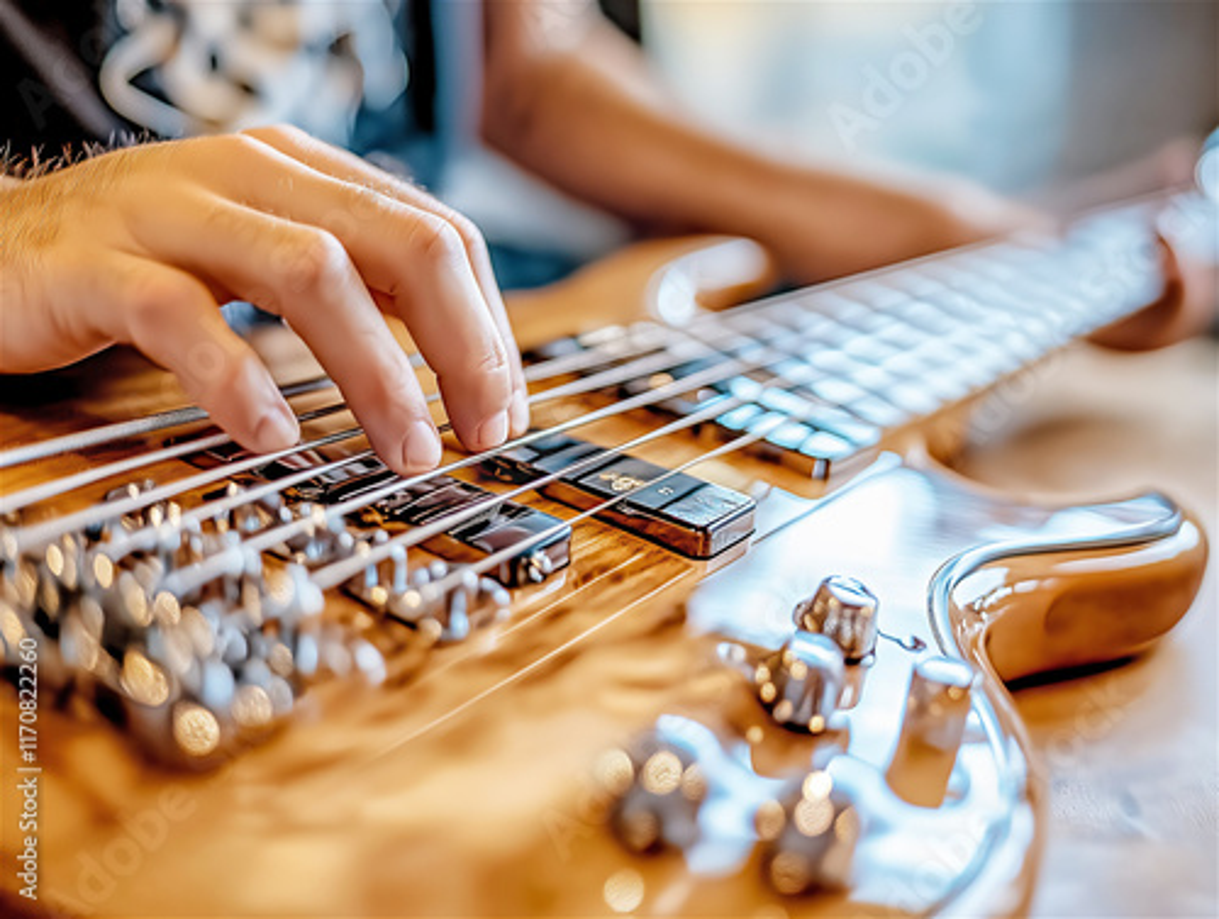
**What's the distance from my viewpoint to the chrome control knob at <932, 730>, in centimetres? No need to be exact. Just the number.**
25

